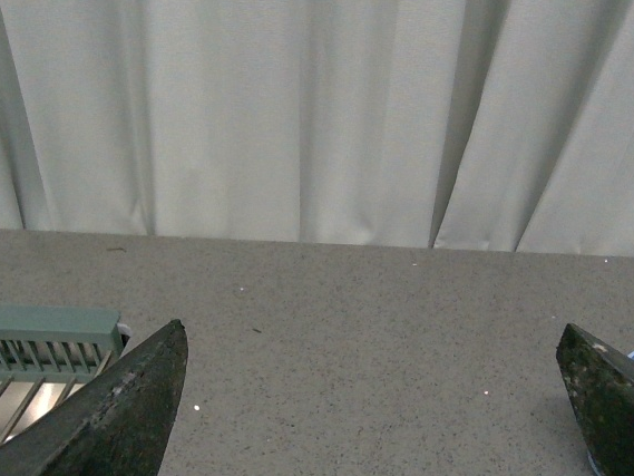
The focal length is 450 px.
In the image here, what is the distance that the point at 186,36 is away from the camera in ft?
1.704

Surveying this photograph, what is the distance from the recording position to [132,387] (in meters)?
0.075

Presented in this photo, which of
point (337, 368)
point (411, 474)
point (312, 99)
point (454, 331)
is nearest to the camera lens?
point (411, 474)

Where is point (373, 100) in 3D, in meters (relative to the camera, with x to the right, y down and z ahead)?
(0.070, -0.168, 0.552)

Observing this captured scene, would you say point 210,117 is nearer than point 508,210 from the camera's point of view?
Yes

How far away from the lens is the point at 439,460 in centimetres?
36.8

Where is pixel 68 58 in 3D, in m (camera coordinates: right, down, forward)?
(-0.293, -0.211, 0.535)

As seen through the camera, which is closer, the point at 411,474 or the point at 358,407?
the point at 411,474

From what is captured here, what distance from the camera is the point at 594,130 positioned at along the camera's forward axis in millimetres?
544

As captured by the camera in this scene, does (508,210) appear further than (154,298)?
Yes

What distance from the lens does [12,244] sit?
61.9 centimetres

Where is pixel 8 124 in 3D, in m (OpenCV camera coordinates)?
(-0.407, -0.150, 0.598)

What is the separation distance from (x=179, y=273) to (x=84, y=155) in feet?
0.673

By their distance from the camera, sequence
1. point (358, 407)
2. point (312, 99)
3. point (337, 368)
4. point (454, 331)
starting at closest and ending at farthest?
point (358, 407) → point (337, 368) → point (454, 331) → point (312, 99)

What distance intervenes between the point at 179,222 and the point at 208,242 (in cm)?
5.1

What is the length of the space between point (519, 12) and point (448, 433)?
44.6 centimetres

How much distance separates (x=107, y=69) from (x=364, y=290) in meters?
0.416

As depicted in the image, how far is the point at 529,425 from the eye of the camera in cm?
40.2

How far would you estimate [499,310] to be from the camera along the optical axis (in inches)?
21.28

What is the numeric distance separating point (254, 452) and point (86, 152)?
1.474 ft

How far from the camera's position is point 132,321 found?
0.499 m

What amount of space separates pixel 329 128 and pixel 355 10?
0.137 m

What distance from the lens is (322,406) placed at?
0.411 meters
